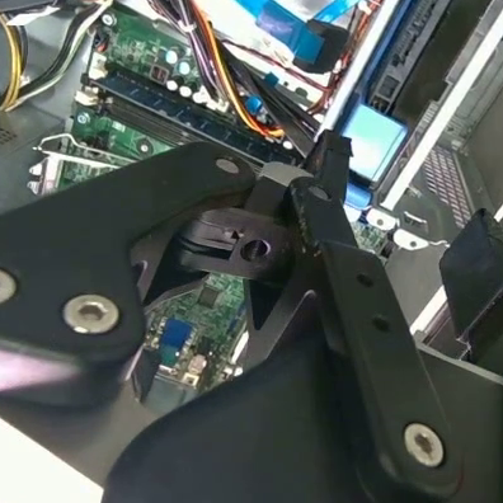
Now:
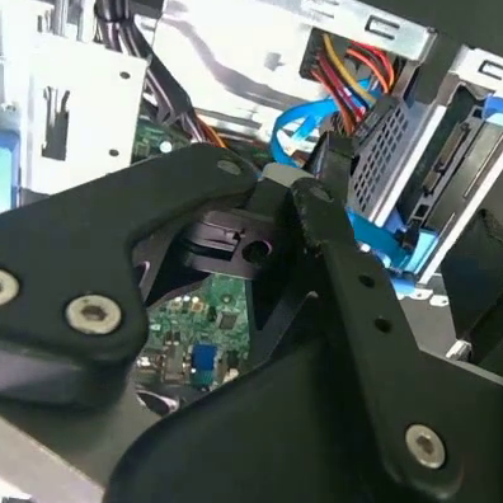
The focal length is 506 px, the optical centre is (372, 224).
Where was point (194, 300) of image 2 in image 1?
hidden
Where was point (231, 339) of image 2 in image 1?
[209, 323]
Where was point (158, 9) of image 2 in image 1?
out of view
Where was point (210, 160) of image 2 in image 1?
on the gripper
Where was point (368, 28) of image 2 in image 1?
out of view
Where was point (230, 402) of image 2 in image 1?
on the gripper
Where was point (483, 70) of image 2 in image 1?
out of view
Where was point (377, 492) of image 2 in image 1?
on the gripper
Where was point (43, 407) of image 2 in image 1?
on the gripper
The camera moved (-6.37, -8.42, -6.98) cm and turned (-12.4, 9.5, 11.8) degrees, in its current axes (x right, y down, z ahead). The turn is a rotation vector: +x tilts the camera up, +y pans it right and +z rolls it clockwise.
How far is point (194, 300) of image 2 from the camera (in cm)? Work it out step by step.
Same point in image 1: hidden, so can't triangulate
Depth ≈ 43.3 cm
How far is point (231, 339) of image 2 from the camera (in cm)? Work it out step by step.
Same point in image 1: (209, 323)
Lens distortion: small
Without the rotation = (209, 323) rotated by (12.4, -9.5, -11.8) degrees = (130, 257)
Disparity in x = 130 - 231 = -101 px
Pixels from centre = 130 - 372 = -242 px
Depth = (focal length * move right - pixels from centre * move ahead) / disparity = (506 * (-6.37) - (-242) * (-6.98)) / (-101) = (-3223.22 - 1689.16) / (-101) = -4912.38 / (-101) = 48.6 cm
